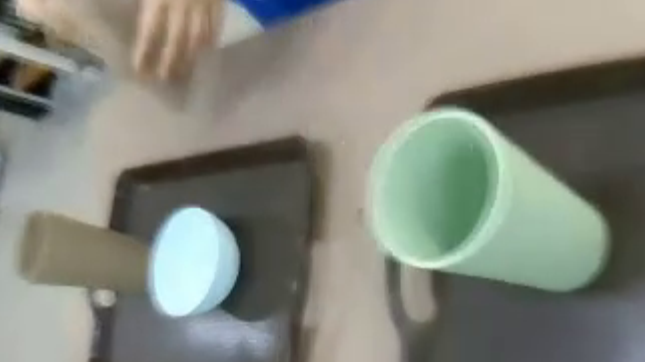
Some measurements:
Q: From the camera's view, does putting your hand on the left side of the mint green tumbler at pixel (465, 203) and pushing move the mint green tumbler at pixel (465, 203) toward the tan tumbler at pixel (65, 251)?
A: no
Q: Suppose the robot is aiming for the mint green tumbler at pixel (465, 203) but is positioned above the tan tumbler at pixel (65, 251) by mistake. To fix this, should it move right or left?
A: right
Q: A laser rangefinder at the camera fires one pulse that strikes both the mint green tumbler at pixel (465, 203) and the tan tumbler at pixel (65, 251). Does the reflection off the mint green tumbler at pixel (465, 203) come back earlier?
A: yes
